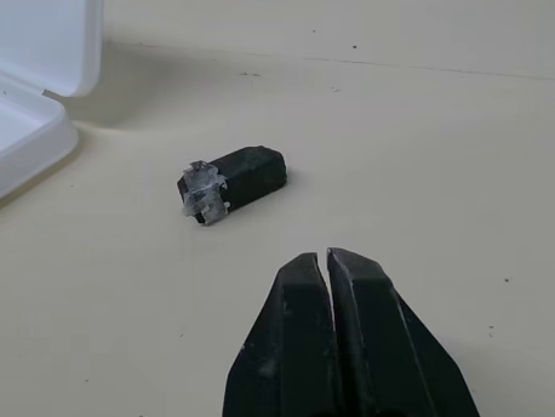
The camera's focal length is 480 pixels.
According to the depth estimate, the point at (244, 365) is 67mm from the camera.
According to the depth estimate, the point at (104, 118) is 238mm from the camera.
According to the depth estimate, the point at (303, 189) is 181mm from the camera.
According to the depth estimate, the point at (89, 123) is 237mm from the camera.
